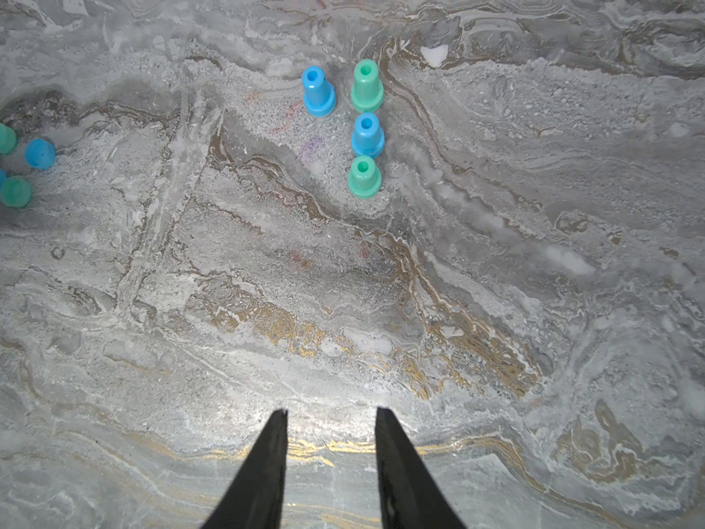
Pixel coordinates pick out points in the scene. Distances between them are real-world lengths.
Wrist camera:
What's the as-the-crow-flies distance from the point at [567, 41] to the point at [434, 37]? 3.9 inches
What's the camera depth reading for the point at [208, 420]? 9.4 inches
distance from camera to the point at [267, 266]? 9.5 inches
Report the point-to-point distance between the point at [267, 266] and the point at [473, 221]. 6.6 inches
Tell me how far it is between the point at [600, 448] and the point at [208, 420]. 11.4 inches
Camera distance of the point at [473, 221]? 9.1 inches
